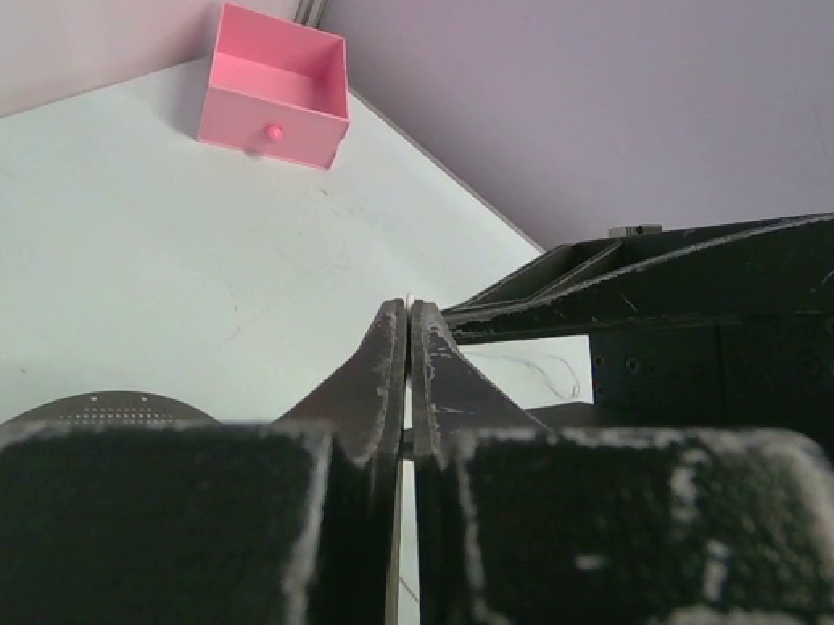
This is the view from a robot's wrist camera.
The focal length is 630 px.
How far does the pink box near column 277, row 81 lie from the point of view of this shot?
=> 30.9 inches.
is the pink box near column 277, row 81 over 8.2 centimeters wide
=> Yes.
